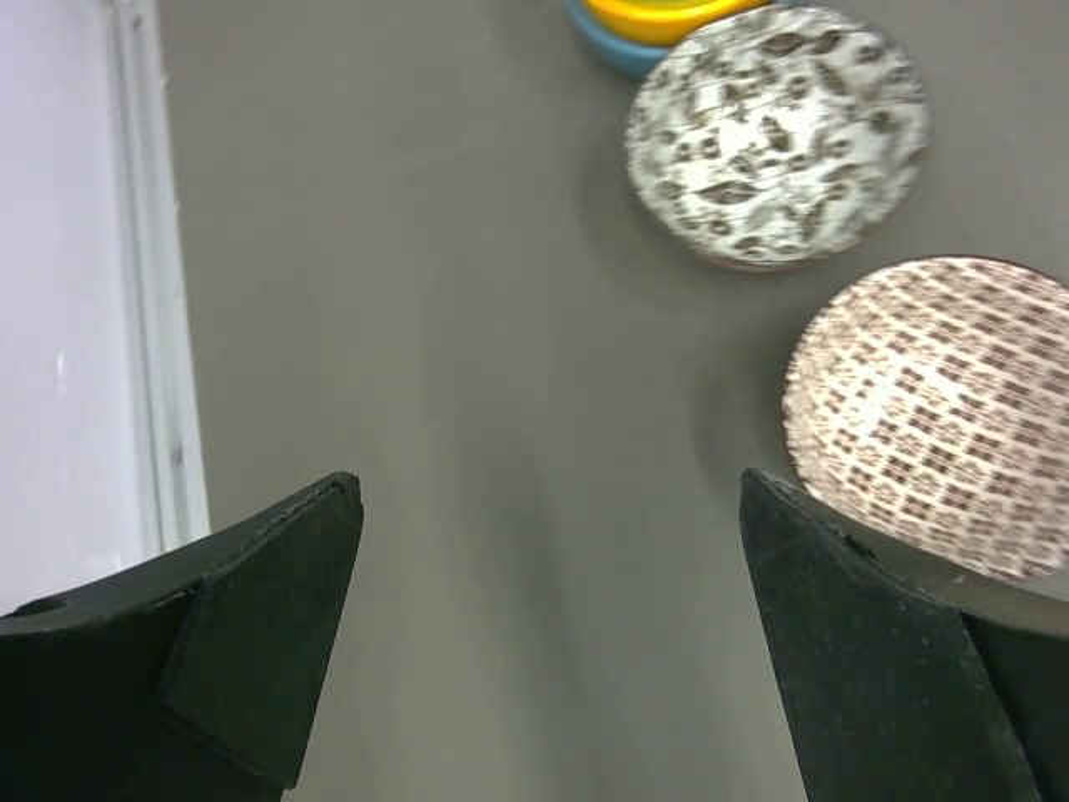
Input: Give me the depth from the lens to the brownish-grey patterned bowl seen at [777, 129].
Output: 30.5 cm
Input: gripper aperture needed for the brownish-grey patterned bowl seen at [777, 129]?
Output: 11.4 cm
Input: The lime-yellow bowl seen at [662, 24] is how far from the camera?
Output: 28.1 cm
